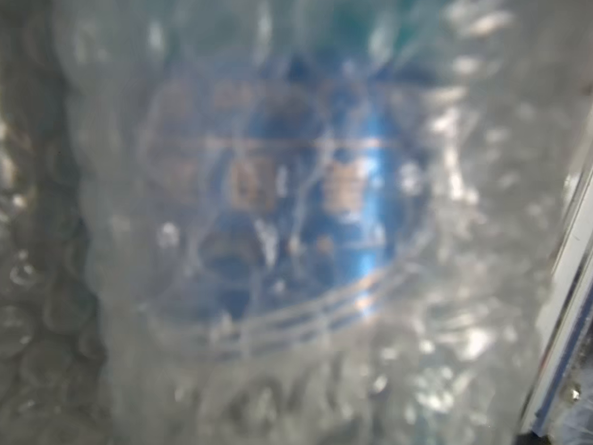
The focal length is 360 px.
I want to know how far the spot at 56,277 is from the camera. Report lengths in centimeters.
8.2
Which sits in front relative to the camera, the spot at 559,421 or the spot at 42,151?
spot at 42,151
Report the depth value at the spot at 64,319. Report lengths in centimeters.
8.6
Guess how far the spot at 16,408 is from the lens. Report lengths in centimeters.
8.7
Please determine how far apart the spot at 64,319 and the spot at 559,421 are. Report lengths in centimeters.
26.9
Say the depth of the spot at 33,308. Report lengths in centimeters.
8.2
Camera distance of the spot at 21,369 in centimeters?
8.5
How far from the spot at 21,369 is the spot at 42,151 in centimeters?
5.0
